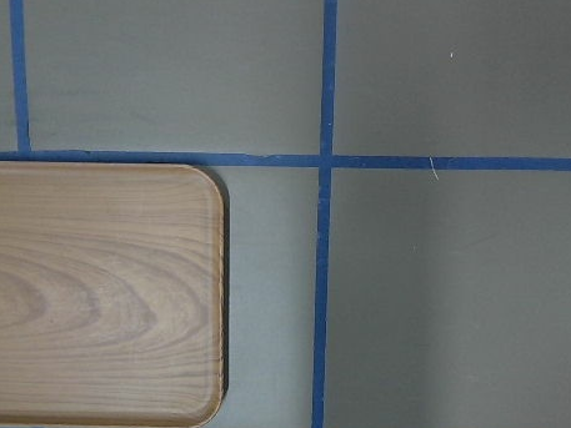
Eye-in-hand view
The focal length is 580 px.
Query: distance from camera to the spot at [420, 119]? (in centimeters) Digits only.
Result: 46.3
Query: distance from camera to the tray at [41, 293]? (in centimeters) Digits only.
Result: 47.6
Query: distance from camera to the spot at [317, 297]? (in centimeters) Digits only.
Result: 47.9
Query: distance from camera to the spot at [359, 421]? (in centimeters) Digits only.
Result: 49.0
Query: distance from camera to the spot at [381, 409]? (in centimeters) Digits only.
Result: 48.9
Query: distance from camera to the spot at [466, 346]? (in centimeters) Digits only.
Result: 48.3
